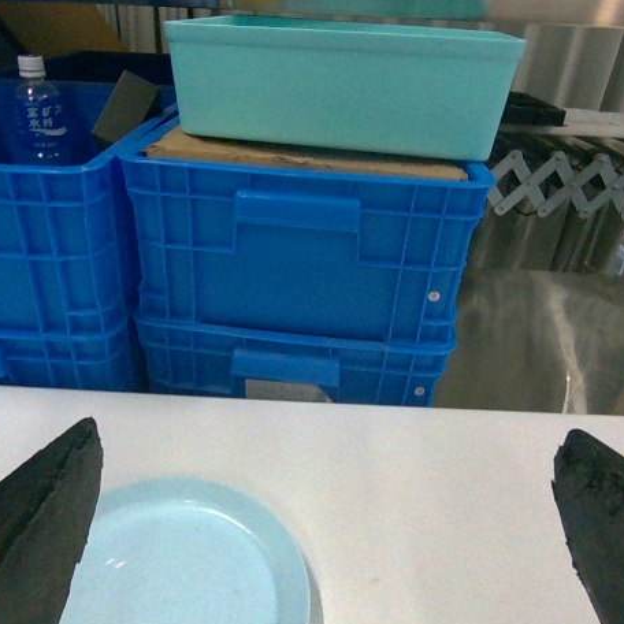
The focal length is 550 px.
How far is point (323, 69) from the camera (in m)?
0.48
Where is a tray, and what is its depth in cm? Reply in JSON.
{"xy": [190, 567], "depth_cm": 35.7}
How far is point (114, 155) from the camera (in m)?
0.47
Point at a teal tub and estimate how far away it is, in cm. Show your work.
Pixel: (341, 80)
Endpoints: (173, 74), (506, 98)
Apparent size = sqrt((506 - 173)**2 + (98 - 74)**2) = 334 px
Physical size ~ 29.9 cm
Distance = focal length * physical size / apparent size = 550 * 29.9 / 334 = 49.2 cm
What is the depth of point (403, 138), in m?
0.50
